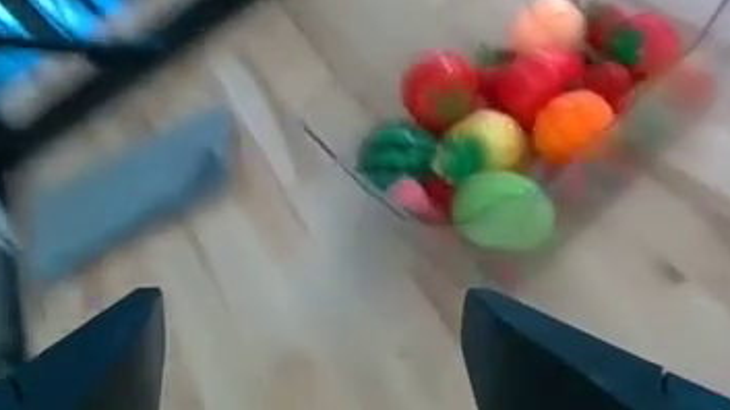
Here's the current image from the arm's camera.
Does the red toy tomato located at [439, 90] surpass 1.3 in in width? Yes
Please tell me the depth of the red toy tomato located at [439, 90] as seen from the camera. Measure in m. I'd estimate 0.479 m.
